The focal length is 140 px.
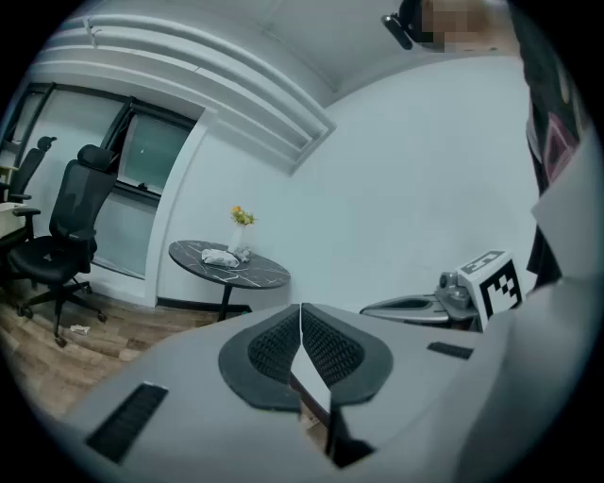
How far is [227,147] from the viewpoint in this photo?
1.079 metres

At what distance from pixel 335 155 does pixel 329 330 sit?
4.041 feet

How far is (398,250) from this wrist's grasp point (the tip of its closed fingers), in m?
0.634

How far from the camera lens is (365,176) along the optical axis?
788 mm

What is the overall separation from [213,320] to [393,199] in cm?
178.4

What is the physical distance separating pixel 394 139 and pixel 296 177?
37.03 inches

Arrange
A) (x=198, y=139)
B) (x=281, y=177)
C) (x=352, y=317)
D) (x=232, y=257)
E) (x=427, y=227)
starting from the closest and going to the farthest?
(x=352, y=317) → (x=427, y=227) → (x=232, y=257) → (x=198, y=139) → (x=281, y=177)

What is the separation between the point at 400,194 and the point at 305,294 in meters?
0.829

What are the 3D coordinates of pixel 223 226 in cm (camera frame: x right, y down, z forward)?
(-70.7, -10.6, 120.5)

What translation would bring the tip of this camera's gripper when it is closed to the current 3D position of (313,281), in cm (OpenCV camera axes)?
(7.7, 22.9, 79.5)

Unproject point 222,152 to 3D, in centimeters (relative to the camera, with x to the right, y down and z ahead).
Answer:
(-69.9, -76.9, 106.2)

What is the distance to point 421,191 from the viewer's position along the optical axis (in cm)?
53.1

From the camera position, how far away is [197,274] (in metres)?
0.504

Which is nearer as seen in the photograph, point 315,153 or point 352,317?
point 352,317

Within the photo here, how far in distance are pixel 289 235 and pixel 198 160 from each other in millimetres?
1026

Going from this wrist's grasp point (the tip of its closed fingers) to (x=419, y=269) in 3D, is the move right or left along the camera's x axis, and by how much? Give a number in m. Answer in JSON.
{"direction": "right", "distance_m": 0.483}

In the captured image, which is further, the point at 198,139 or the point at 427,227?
the point at 198,139

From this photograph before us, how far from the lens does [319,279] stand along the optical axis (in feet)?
2.875

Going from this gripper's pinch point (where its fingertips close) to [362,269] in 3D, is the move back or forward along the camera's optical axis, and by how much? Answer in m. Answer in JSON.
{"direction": "forward", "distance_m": 0.573}

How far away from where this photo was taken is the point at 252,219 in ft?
3.616

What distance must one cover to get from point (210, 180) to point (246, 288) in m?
1.023

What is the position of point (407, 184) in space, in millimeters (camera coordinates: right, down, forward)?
(531, -270, 589)

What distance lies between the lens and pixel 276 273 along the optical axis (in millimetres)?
927

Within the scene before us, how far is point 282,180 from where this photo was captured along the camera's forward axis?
1.465 meters

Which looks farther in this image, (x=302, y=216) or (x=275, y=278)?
(x=302, y=216)

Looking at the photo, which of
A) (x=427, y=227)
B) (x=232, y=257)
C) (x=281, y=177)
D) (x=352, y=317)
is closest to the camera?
(x=352, y=317)

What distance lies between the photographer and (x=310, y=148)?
1.321m
